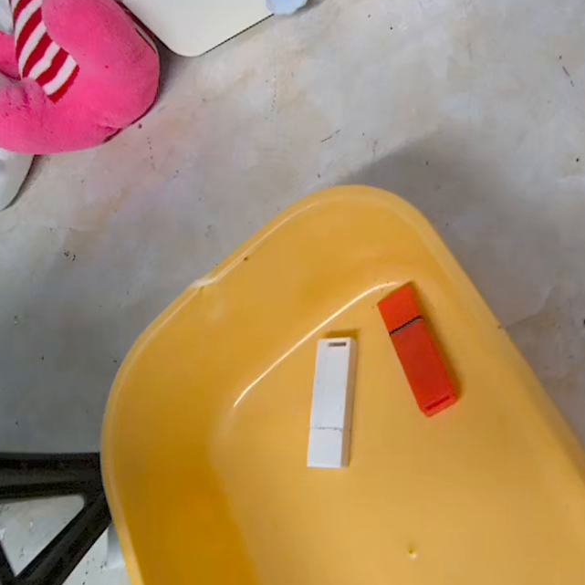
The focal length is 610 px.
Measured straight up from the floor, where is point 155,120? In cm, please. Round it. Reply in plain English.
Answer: Its height is 0 cm.
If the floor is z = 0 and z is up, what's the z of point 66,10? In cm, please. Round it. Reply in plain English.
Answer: It's 8 cm up.
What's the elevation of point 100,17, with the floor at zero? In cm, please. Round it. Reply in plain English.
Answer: Its height is 7 cm.
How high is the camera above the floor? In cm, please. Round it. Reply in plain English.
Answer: The camera is at 26 cm.
